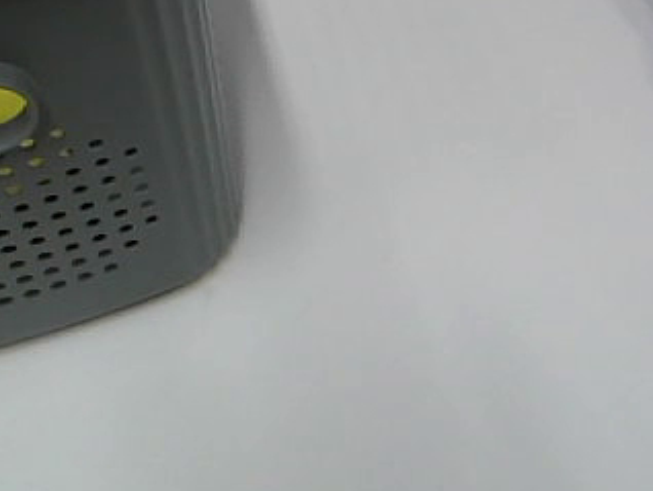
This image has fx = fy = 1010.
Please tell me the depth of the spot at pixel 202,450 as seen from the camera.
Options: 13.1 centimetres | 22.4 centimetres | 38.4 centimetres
38.4 centimetres
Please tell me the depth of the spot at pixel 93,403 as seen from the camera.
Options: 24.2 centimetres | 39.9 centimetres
39.9 centimetres
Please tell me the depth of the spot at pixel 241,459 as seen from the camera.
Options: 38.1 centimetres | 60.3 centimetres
38.1 centimetres
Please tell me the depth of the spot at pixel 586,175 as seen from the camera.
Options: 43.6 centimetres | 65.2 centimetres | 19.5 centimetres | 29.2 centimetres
43.6 centimetres
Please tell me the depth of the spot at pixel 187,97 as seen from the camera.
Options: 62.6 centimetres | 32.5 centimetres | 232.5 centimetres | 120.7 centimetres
32.5 centimetres
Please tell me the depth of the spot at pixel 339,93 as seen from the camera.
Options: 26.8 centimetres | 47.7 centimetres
47.7 centimetres
